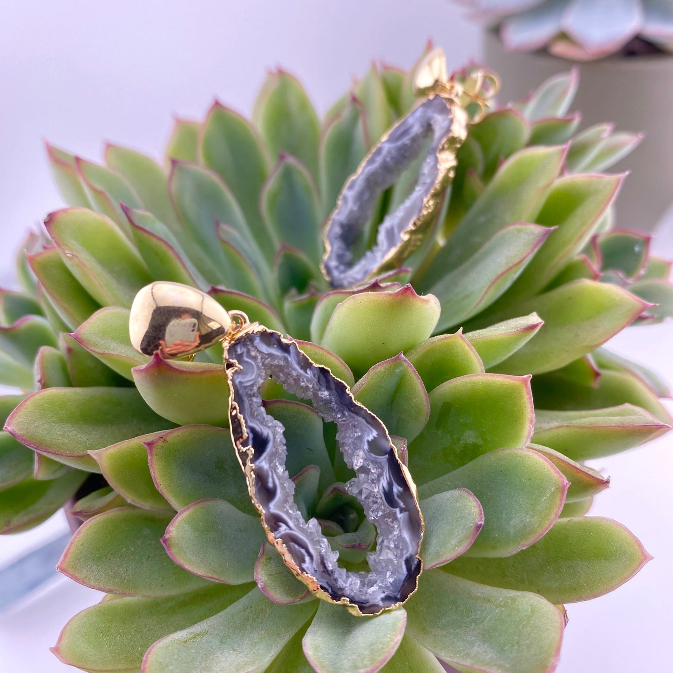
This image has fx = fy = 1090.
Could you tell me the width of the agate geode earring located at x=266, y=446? 19 mm
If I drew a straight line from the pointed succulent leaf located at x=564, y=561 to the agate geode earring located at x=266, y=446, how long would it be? 44 mm
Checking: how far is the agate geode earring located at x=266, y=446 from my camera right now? 152 mm
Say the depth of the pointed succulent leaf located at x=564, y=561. 151 mm
